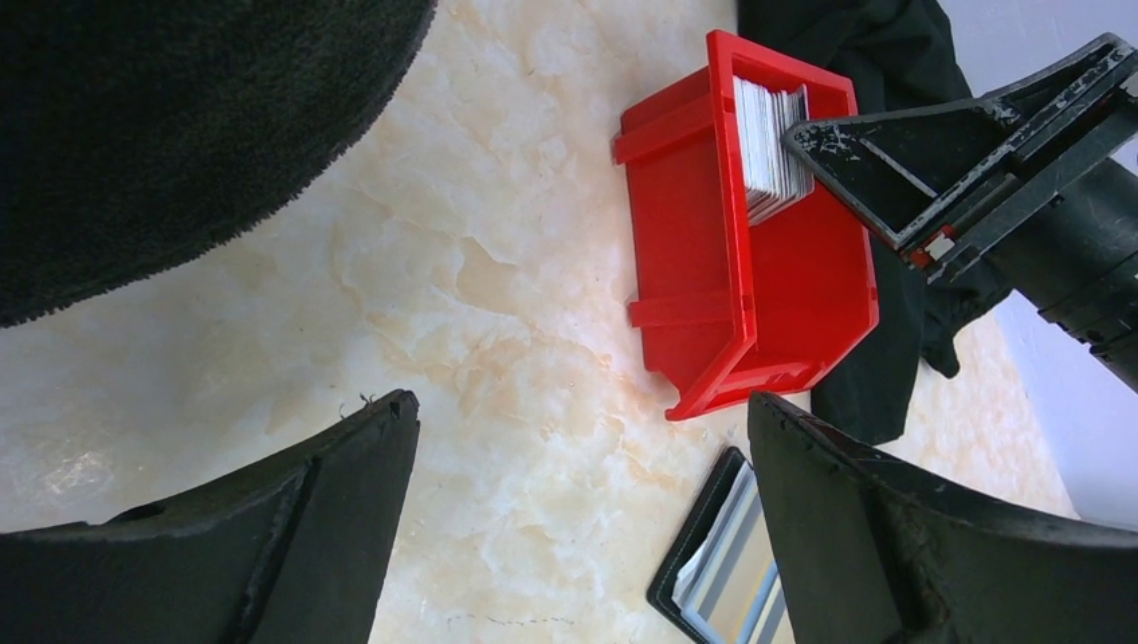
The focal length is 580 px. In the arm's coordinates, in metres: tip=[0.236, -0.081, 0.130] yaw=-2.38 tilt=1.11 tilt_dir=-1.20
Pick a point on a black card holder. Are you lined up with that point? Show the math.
Black card holder: at (721, 479)
Going straight down, the gripper lands at: (404, 392)
Error right in the picture ≈ 0.190 m
Error up in the picture ≈ -0.053 m
Picture right, in the arm's axes = (cos(yaw), sin(yaw)) = (cos(-2.38), sin(-2.38)) = (-0.724, -0.690)
Picture up, in the arm's axes = (-sin(yaw), cos(yaw)) = (0.690, -0.724)
Move = error right · picture right + error up · picture up = 0.190 · (-0.724, -0.690) + (-0.053) · (0.690, -0.724) = (-0.174, -0.093) m
New position = tip + move = (0.236, -0.081) + (-0.174, -0.093) = (0.062, -0.174) m
Length of the move = √((-0.174)² + (-0.093)²) = 0.197 m
Lined up (within 0.02 m)? 0.197 ≥ 0.02, so no
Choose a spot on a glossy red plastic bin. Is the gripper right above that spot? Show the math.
Glossy red plastic bin: at (776, 305)
Going straight down, the gripper lands at: (404, 392)
Error right in the picture ≈ 0.227 m
Error up in the picture ≈ 0.052 m
Picture right, in the arm's axes = (cos(yaw), sin(yaw)) = (cos(-2.38), sin(-2.38)) = (-0.724, -0.690)
Picture up, in the arm's axes = (-sin(yaw), cos(yaw)) = (0.690, -0.724)
Move = error right · picture right + error up · picture up = 0.227 · (-0.724, -0.690) + 0.052 · (0.690, -0.724) = (-0.128, -0.194) m
New position = tip + move = (0.236, -0.081) + (-0.128, -0.194) = (0.108, -0.275) m
Length of the move = √((-0.128)² + (-0.194)²) = 0.232 m
Lined up (within 0.02 m)? 0.232 ≥ 0.02, so no
